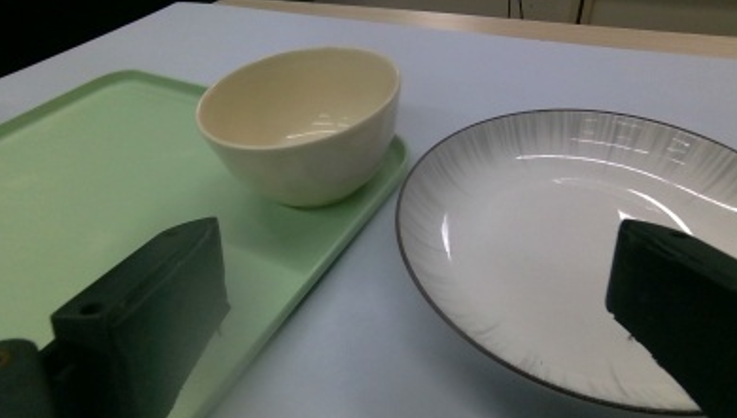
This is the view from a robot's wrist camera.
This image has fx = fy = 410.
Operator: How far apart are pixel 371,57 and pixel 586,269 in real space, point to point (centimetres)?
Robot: 17.7
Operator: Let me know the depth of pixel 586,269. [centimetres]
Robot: 19.7
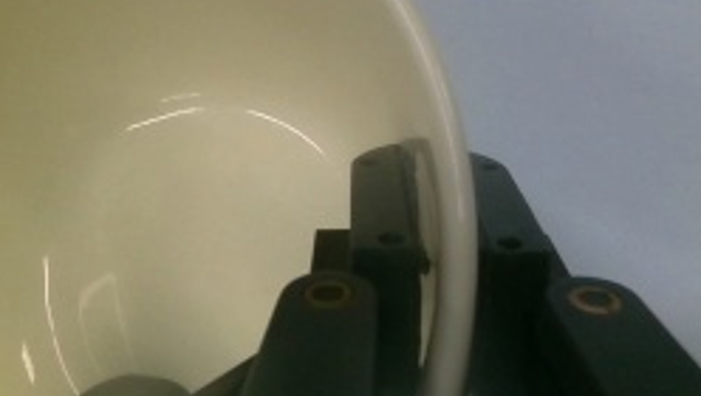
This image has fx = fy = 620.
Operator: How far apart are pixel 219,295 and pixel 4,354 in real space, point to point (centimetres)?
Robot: 4.6
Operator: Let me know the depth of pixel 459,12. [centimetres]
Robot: 13.6
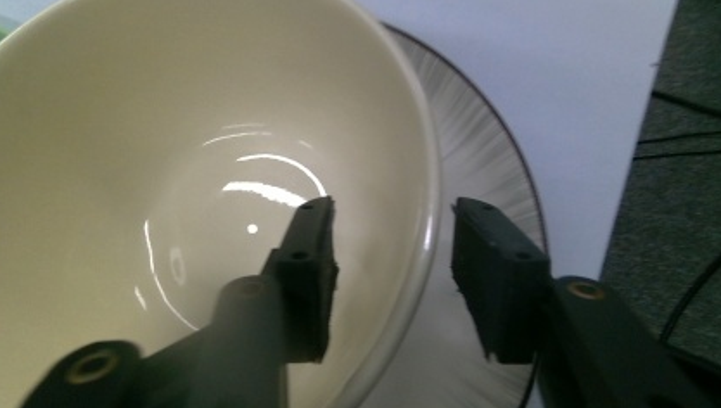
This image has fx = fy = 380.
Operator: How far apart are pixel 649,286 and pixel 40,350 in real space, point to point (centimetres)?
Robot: 101.1
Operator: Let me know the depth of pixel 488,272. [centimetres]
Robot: 7.9
